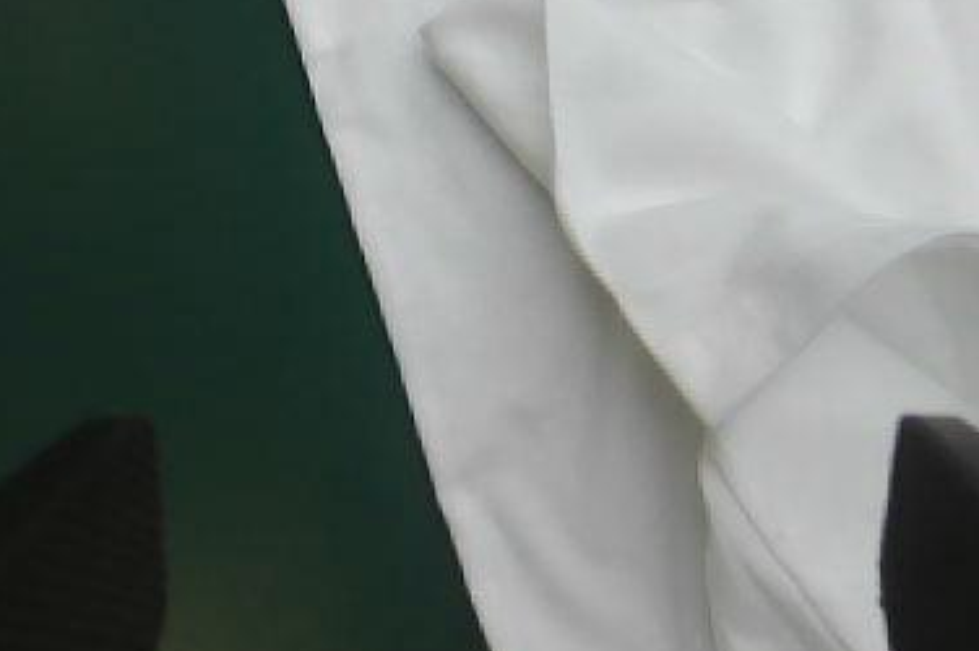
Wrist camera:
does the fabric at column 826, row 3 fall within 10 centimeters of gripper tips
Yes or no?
no
